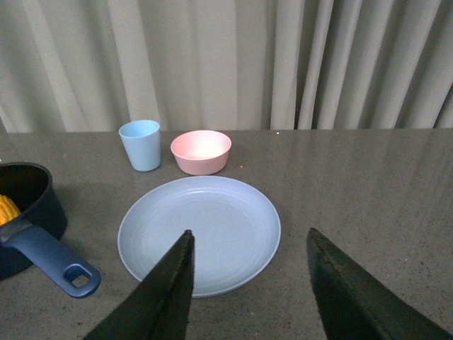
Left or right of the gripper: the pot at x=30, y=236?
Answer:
left
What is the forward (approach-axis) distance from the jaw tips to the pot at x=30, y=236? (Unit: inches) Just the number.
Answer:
5.9
